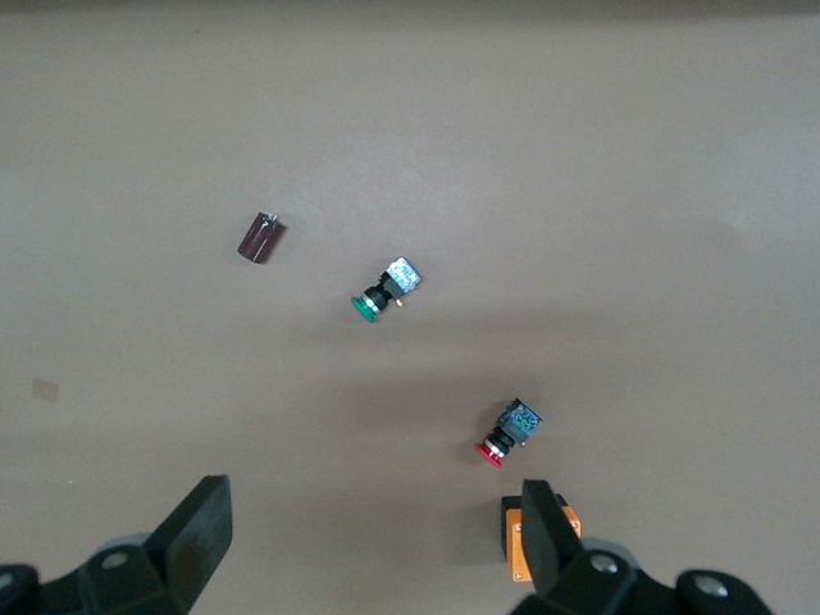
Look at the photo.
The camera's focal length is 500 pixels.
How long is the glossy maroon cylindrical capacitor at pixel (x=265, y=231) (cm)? roughly 5.5 cm
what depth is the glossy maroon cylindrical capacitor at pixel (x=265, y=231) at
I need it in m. roughly 0.541 m
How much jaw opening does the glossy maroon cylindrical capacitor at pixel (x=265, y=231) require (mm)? roughly 33 mm
